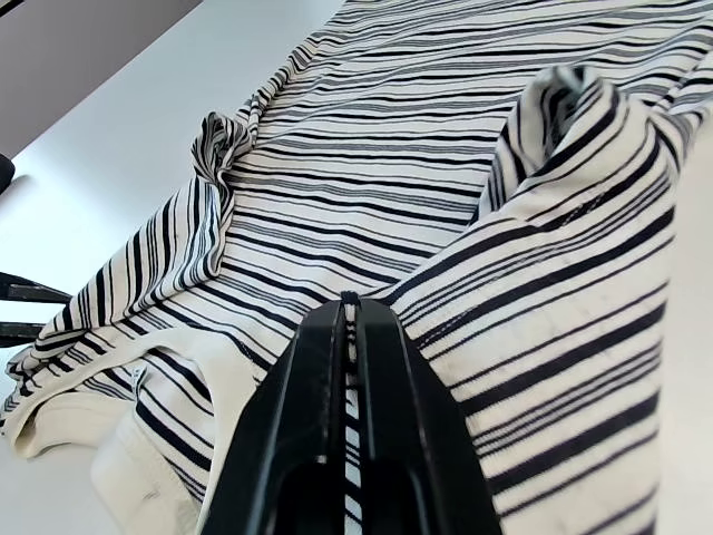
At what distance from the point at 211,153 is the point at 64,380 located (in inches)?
6.66

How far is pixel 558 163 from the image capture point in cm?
11.2

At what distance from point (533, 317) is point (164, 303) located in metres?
0.193

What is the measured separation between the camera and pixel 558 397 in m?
0.086

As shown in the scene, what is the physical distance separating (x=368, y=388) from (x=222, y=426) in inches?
3.46

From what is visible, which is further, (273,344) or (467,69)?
(467,69)

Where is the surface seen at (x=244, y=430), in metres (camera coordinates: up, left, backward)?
(-0.026, 0.020, -0.062)

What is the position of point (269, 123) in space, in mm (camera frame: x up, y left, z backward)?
(138, 73, -286)

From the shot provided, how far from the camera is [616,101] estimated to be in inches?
4.51

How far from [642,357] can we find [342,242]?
120mm

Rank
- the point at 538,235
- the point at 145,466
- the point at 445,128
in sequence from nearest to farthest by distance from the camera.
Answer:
1. the point at 538,235
2. the point at 145,466
3. the point at 445,128

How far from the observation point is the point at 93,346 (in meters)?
0.200

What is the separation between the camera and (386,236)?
0.524 ft

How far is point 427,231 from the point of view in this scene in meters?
0.153

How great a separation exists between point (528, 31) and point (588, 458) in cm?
24.5

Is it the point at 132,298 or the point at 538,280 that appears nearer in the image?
the point at 538,280

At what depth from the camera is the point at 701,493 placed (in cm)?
7.9

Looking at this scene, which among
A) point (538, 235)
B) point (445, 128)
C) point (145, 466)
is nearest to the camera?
point (538, 235)

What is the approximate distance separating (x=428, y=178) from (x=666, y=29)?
0.476ft

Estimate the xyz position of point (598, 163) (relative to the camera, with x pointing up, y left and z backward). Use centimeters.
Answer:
(4.0, -7.9, -11.0)

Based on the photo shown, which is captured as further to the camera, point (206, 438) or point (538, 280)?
point (206, 438)

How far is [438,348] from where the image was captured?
9.7 cm

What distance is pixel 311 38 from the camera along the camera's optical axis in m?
0.353
